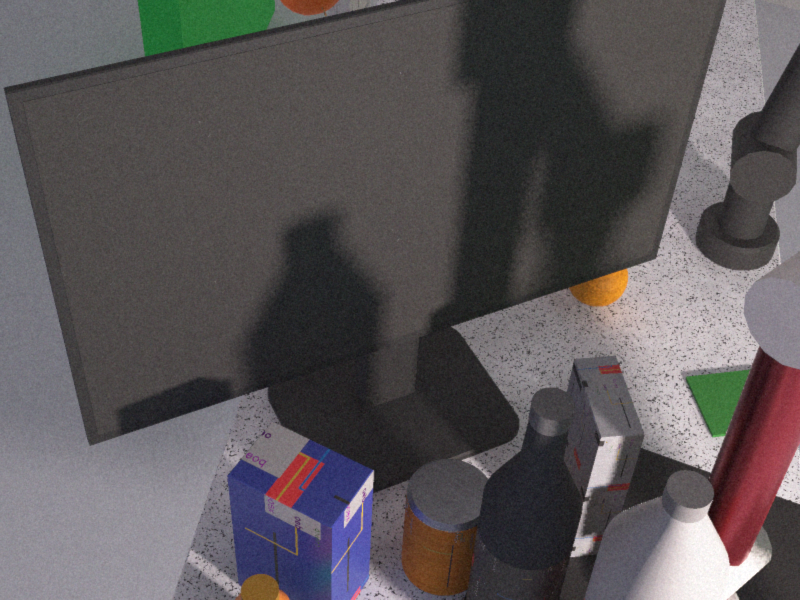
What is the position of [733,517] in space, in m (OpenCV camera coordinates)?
(0.250, 0.163, 0.871)

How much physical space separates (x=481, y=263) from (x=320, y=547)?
313mm

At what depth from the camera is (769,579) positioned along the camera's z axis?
1059mm

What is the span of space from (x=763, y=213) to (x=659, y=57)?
380 millimetres

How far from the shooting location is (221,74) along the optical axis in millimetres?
808

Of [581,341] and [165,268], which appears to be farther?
[581,341]

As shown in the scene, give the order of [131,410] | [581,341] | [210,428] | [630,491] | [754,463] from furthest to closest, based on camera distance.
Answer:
[210,428]
[581,341]
[630,491]
[131,410]
[754,463]

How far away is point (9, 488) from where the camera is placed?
82.95 inches

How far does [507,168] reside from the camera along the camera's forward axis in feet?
3.301

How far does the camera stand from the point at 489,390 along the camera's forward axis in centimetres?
119.1

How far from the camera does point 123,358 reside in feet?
3.118

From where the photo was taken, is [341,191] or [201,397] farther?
[201,397]

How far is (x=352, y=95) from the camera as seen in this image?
87.3cm

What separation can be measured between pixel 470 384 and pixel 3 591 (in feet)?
3.736

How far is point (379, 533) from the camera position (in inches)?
42.37

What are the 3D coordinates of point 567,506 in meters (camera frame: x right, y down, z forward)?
(0.123, 0.152, 0.856)

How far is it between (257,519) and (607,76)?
0.470 meters
